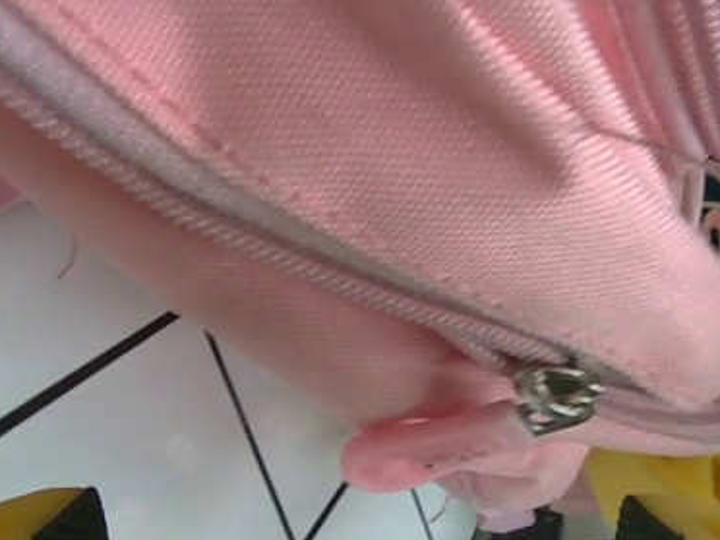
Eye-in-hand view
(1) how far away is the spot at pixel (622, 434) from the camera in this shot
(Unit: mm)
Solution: 129
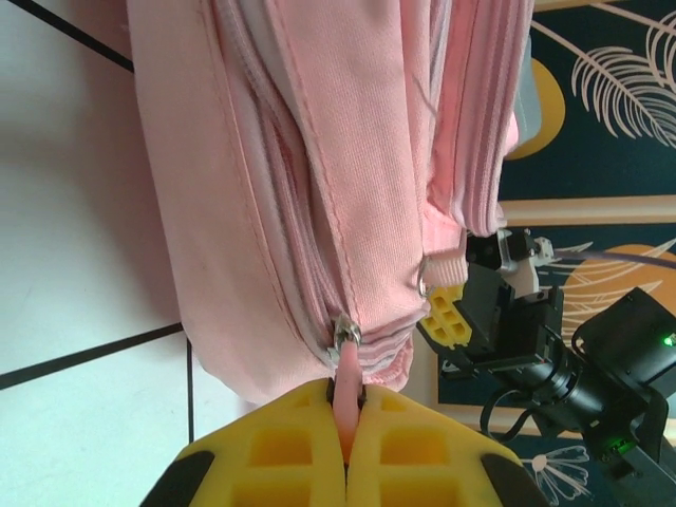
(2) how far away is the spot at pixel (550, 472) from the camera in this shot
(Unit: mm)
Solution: 686
